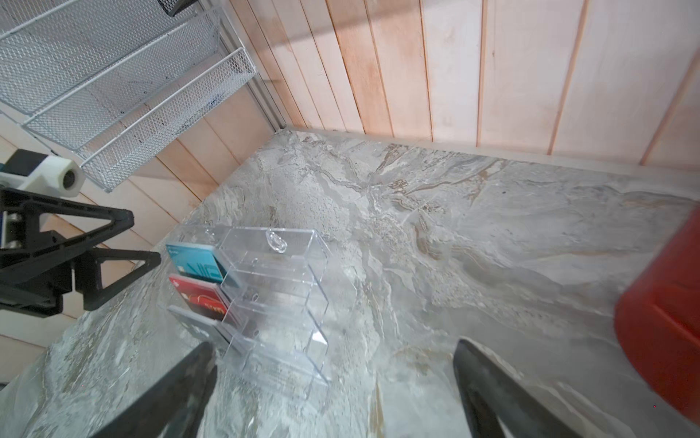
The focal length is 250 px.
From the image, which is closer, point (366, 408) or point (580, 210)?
point (366, 408)

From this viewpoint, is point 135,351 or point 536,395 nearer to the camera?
point 536,395

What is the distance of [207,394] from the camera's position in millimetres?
86

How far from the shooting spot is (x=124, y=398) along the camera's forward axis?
0.948ft

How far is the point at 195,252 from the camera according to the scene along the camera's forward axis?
0.244 m

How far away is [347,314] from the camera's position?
24.1 cm

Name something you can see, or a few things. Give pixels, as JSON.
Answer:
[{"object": "red pencil cup", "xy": [659, 322]}]

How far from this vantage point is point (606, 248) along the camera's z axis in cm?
18.8

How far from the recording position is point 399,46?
31.7cm

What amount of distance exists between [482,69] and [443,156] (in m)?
0.095

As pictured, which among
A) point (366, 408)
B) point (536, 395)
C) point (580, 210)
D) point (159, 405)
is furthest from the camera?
point (580, 210)

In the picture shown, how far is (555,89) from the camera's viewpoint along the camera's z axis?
24.1cm

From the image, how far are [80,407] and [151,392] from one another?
1.333 ft

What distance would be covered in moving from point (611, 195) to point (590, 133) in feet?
0.240

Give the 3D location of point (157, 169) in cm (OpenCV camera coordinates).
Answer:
(-37.4, -9.2, 52.4)

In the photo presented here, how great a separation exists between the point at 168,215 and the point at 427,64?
0.582 m

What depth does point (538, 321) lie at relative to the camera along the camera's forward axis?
178 millimetres

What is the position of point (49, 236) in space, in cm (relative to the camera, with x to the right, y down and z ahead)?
(-26.4, 1.8, 22.7)
